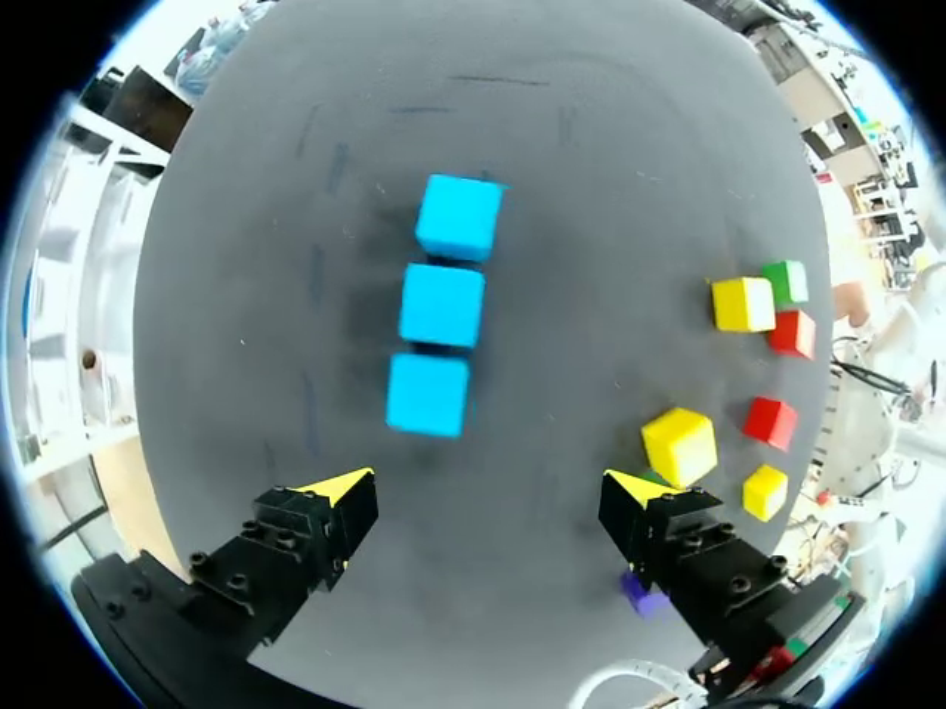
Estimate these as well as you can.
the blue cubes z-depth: 5 inches
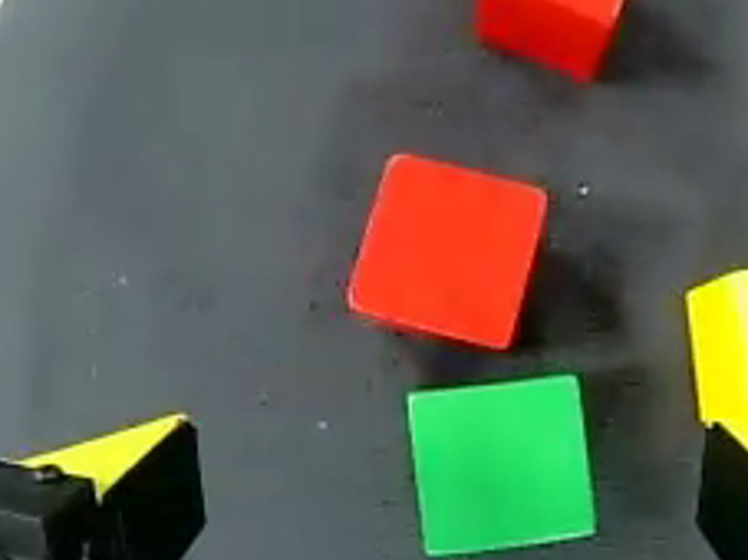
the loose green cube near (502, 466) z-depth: 4 inches
